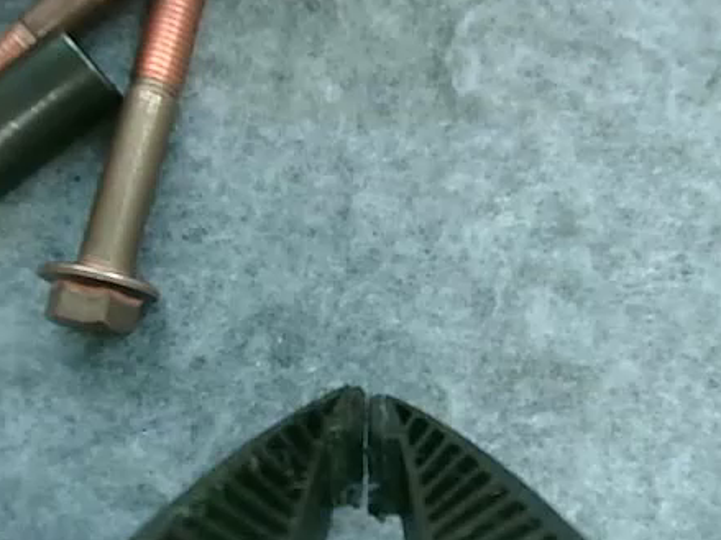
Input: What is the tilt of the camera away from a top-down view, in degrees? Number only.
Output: 11
